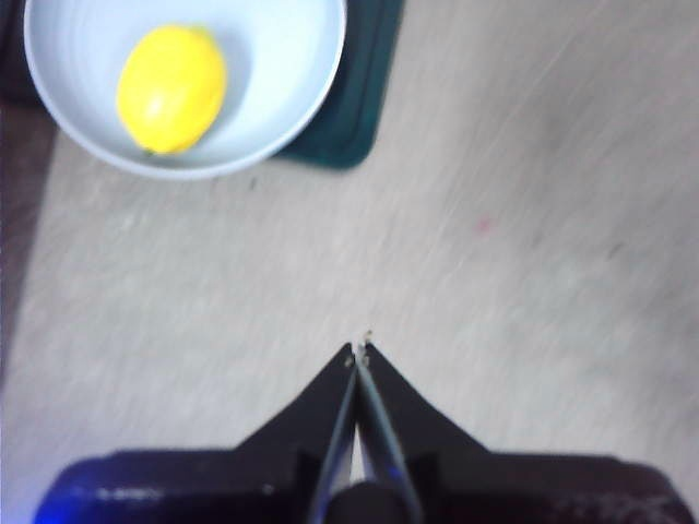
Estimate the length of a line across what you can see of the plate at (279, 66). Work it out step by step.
True size ≈ 17.8 cm
Edges: (37, 90), (328, 90)
Apparent size = 328 − 37 = 291 px
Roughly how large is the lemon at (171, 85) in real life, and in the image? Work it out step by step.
True size ≈ 7.1 cm
Edges: (166, 152), (176, 25)
Apparent size = √((176 − 166)² + (152 − 25)²) = 127 px
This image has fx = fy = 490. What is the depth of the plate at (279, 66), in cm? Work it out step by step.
Depth = focal length × true size ÷ apparent size = 490 × 17.8 ÷ 291 = 30.0 cm
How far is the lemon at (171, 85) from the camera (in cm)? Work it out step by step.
Depth = focal length × true size ÷ apparent size = 490 × 7.1 ÷ 127 = 27.4 cm
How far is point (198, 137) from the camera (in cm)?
30.1
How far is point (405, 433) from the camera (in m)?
0.084
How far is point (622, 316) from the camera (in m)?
0.328
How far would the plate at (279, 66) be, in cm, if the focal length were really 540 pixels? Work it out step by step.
Depth = focal length × true size ÷ apparent size = 540 × 17.8 ÷ 291 = 33.0 cm
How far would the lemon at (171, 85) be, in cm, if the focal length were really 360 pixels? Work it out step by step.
Depth = focal length × true size ÷ apparent size = 360 × 7.1 ÷ 127 = 20.1 cm
